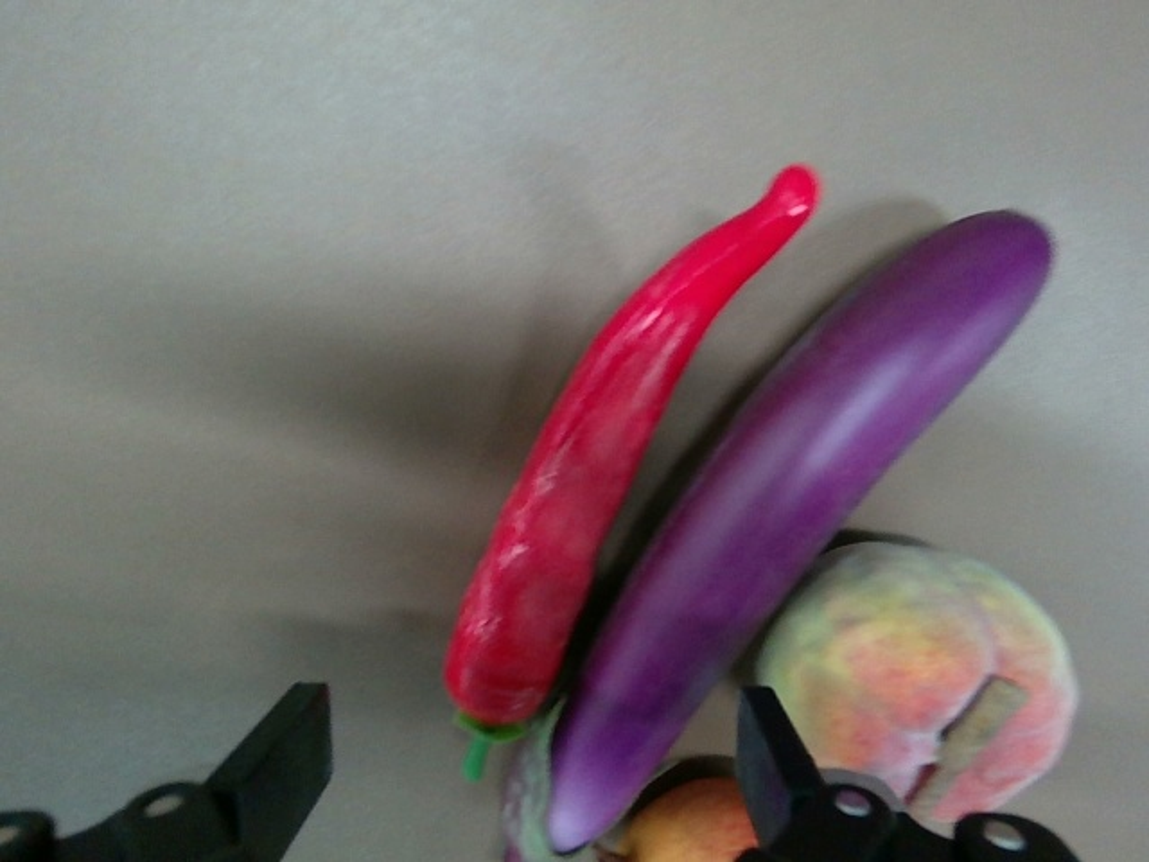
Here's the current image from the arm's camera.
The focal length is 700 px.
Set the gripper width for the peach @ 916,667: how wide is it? 7.7 cm
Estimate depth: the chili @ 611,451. 17.2 cm
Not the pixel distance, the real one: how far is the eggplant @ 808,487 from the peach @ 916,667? 4.9 cm
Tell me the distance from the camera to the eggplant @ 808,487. 16.5 cm
